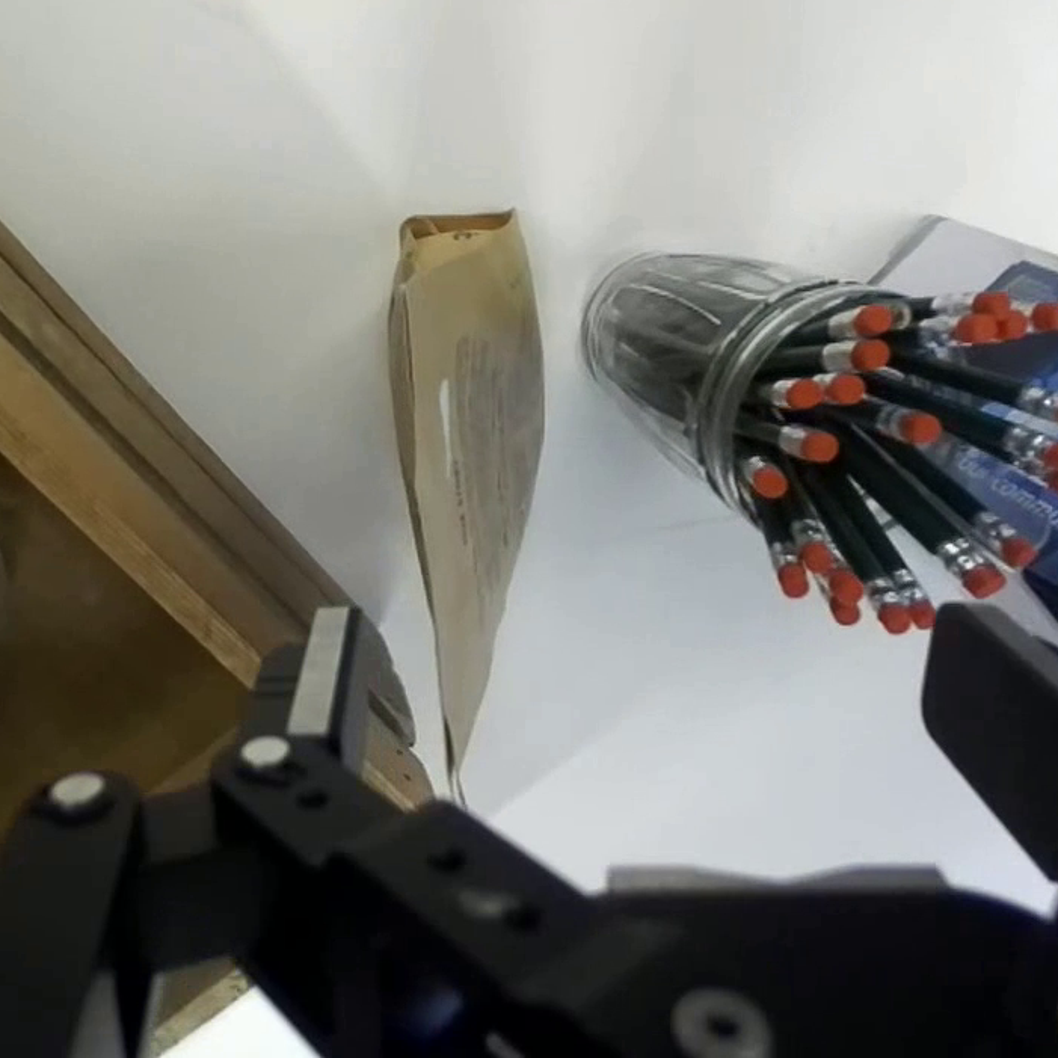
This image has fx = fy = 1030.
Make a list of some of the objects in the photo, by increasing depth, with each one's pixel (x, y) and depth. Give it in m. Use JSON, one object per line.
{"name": "pencil", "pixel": [839, 388], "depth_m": 0.245}
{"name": "pencil", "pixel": [910, 426], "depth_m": 0.245}
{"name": "pencil", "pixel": [799, 393], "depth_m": 0.250}
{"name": "pencil", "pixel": [841, 356], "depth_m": 0.250}
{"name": "pencil", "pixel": [797, 441], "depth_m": 0.251}
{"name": "pencil", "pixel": [938, 334], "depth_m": 0.254}
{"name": "pencil", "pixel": [764, 479], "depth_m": 0.258}
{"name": "brown paper bag", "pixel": [465, 343], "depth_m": 0.270}
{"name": "pencil", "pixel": [990, 530], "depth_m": 0.285}
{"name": "pencil", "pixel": [771, 516], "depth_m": 0.286}
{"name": "pencil", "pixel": [886, 483], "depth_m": 0.310}
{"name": "glass jar", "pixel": [681, 340], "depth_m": 0.327}

